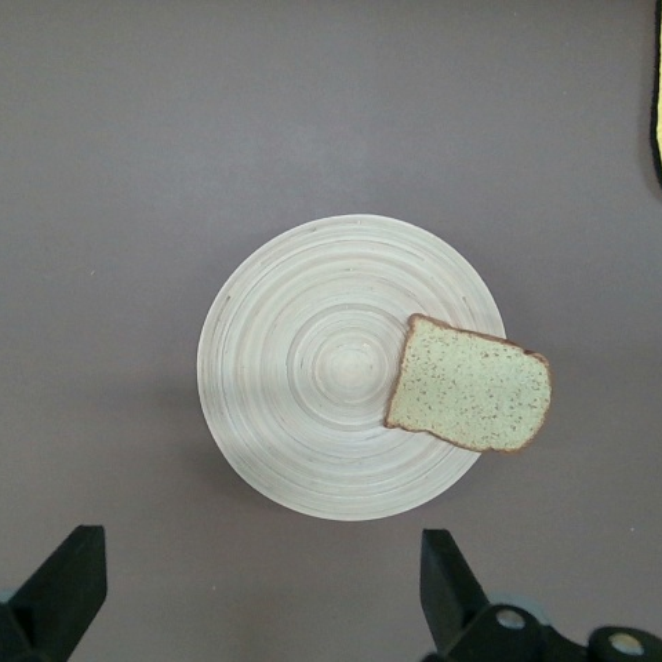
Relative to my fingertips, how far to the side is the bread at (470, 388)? 17.2 centimeters right
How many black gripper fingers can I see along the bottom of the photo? Two
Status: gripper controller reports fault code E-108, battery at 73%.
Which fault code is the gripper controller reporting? E-108
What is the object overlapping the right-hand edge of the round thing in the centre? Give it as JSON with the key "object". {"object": "slice of bread"}
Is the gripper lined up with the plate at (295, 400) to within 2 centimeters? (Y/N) N
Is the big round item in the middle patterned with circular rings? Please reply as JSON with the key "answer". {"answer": "yes"}
